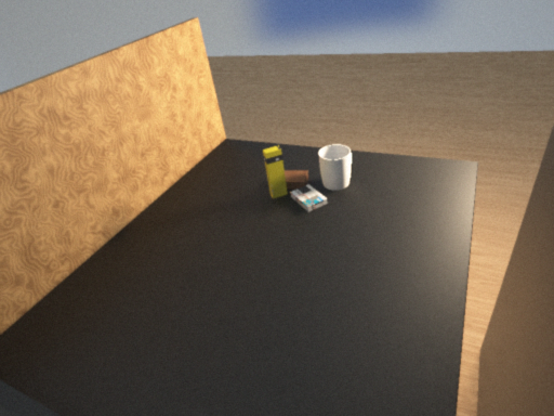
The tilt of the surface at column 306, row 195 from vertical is 89°.
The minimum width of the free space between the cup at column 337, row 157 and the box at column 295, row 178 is 4.4 cm.
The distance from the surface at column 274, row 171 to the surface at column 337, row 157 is 19.7 cm.
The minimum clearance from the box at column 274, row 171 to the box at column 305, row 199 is 1.8 cm.
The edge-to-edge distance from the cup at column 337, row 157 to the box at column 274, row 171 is 10.2 cm.
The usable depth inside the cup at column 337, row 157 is 9.3 cm.
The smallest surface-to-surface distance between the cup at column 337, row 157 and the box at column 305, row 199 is 3.8 cm.
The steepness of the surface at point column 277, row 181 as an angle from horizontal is 90°.
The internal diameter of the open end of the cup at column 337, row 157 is 8.3 cm.
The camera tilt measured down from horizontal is 36°.
